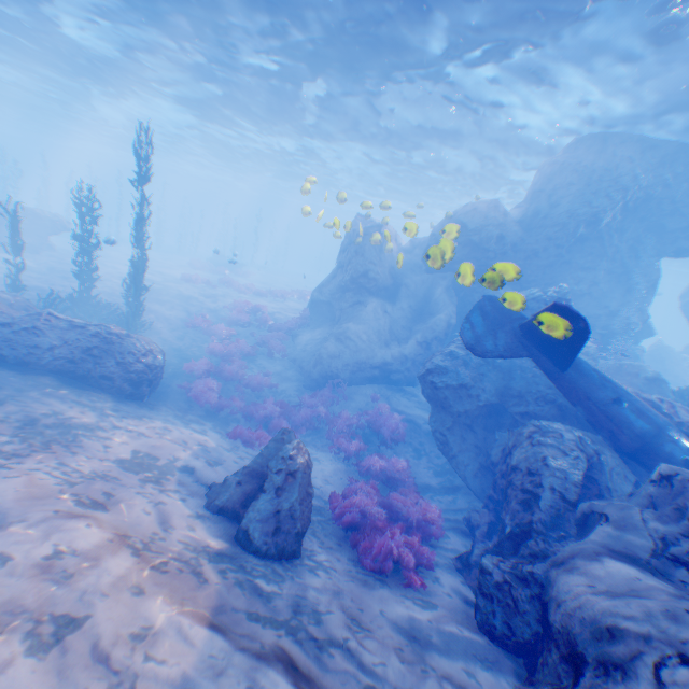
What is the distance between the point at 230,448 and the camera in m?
10.1

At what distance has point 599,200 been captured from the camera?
16.1 metres

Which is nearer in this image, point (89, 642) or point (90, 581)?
point (89, 642)

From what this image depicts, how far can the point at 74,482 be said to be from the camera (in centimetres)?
533

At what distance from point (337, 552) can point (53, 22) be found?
27881 mm

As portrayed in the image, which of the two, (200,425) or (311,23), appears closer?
(200,425)

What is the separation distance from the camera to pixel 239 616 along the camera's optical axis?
12.9 ft

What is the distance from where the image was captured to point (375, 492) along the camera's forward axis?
950cm

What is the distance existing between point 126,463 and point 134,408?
3.56 metres

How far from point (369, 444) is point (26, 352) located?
11.0 metres

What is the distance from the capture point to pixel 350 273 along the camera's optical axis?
17.3m

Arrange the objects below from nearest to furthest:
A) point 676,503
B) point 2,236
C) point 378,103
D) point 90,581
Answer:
point 90,581, point 676,503, point 378,103, point 2,236

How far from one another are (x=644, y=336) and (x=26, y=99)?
5819cm

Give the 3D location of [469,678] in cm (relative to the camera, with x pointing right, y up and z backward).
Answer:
(154, -409, -422)

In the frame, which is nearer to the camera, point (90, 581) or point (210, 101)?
point (90, 581)

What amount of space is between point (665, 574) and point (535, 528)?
5.79 feet

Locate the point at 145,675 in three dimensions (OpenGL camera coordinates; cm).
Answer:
(-167, -278, -290)

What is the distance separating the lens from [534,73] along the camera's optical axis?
13359 mm

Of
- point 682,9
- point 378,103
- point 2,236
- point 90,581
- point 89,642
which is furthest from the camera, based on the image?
point 2,236

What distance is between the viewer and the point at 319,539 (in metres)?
7.18

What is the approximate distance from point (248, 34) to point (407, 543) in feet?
66.2

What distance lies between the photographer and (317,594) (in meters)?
5.04

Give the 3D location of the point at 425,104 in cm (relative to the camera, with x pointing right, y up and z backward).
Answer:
(418, 1233, -1773)
